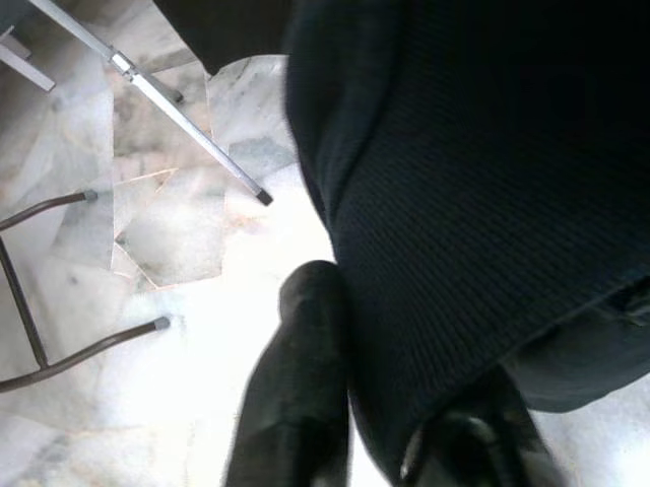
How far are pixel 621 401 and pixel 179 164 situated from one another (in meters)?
1.015

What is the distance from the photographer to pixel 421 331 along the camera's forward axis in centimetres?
6.0

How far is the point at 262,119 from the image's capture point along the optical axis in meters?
0.999

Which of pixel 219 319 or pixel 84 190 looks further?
pixel 84 190

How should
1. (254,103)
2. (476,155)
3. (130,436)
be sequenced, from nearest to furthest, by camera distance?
(476,155) → (130,436) → (254,103)

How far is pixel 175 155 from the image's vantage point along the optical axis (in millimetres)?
1058

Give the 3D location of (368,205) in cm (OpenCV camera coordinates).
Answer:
(0.8, -0.7, 7.6)

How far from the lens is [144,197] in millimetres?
1044

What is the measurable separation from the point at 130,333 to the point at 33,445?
0.383 metres

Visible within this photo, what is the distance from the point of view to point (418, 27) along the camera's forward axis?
2.72 inches

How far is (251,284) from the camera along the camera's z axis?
87.1cm

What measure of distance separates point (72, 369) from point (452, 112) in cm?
112.2

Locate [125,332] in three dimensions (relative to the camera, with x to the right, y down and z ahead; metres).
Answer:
(-0.410, 0.180, 0.845)

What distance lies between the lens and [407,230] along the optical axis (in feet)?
0.218

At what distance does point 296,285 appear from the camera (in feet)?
0.273

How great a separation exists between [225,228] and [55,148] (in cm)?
70.5

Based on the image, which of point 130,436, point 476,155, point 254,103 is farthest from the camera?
point 254,103

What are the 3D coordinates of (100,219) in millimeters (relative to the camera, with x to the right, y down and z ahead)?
(-586, -64, 1073)

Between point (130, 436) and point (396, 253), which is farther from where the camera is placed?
point (130, 436)

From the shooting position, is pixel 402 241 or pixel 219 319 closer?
pixel 402 241

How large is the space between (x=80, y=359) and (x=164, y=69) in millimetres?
823

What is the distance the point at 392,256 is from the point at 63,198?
1193mm

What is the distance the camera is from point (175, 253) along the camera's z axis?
0.957 metres
